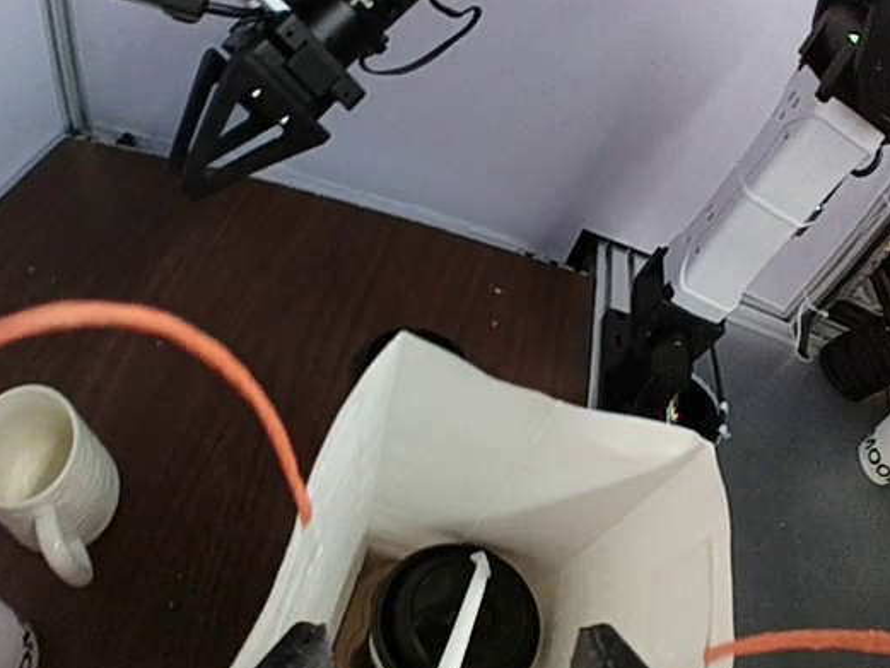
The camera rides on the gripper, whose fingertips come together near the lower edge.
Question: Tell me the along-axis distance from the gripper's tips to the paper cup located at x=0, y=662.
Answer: About 2.9 inches.

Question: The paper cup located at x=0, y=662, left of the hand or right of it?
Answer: Left.

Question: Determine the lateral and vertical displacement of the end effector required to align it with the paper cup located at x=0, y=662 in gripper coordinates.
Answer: Left: 10.5 inches / down: 6.9 inches.

